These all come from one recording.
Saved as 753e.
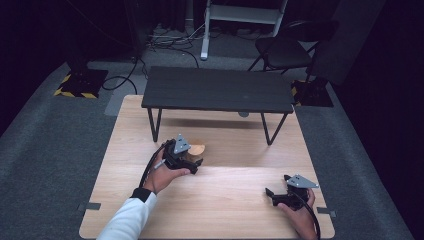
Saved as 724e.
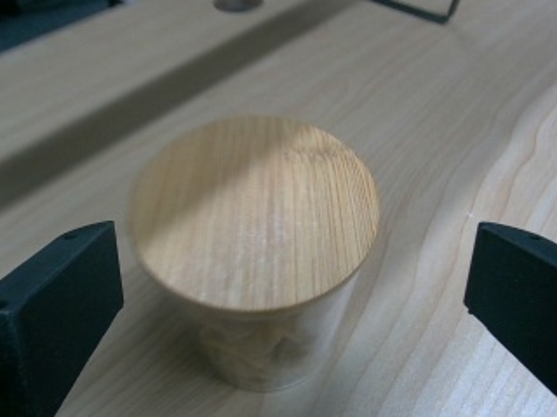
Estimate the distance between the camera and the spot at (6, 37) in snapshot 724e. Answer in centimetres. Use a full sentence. The image puts the spot at (6, 37) in snapshot 724e at a depth of 154.1 cm.
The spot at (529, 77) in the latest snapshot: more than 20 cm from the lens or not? yes
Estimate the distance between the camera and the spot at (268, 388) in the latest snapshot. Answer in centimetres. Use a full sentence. The spot at (268, 388) in the latest snapshot sits 18.3 cm from the camera.
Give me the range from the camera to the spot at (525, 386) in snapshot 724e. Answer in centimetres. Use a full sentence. The depth of the spot at (525, 386) in snapshot 724e is 19.4 cm.
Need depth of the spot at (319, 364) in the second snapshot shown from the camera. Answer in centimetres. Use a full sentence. As far as I can tell, the spot at (319, 364) in the second snapshot shown is 19.9 cm from the camera.
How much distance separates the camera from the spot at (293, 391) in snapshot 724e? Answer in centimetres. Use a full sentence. The spot at (293, 391) in snapshot 724e has a depth from the camera of 19.0 cm.
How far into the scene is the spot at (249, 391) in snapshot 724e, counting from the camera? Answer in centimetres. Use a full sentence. Along the camera's viewing axis, the spot at (249, 391) in snapshot 724e is 18.8 cm out.
